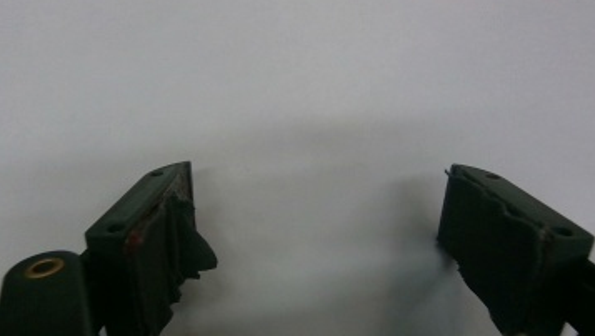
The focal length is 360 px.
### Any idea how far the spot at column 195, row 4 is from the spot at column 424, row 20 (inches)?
The spot at column 195, row 4 and the spot at column 424, row 20 sit about 3.7 inches from each other.

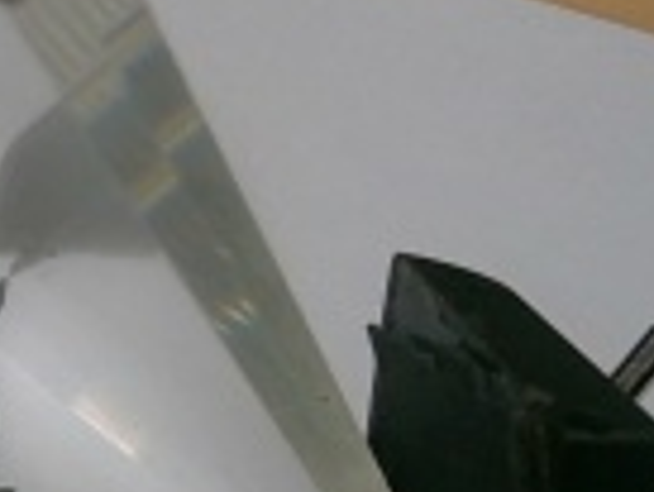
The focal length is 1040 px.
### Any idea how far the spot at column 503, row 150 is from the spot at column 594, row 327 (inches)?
The spot at column 503, row 150 and the spot at column 594, row 327 sit about 2.5 inches from each other.

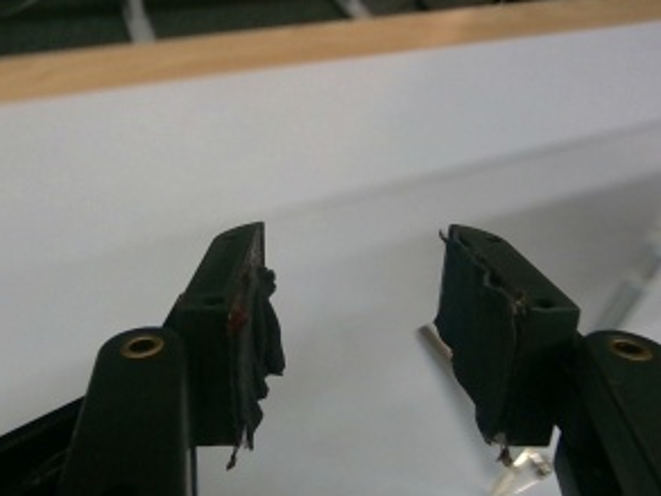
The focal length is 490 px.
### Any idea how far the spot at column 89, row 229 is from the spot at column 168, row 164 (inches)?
The spot at column 89, row 229 and the spot at column 168, row 164 sit about 2.3 inches from each other.

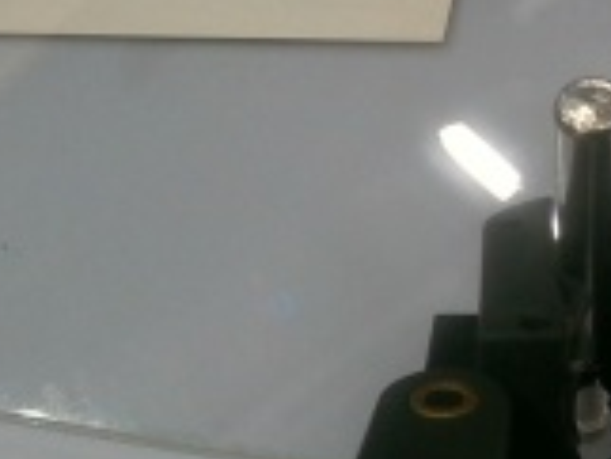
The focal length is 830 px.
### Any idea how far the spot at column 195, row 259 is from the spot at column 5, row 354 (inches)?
The spot at column 195, row 259 and the spot at column 5, row 354 sit about 1.4 inches from each other.

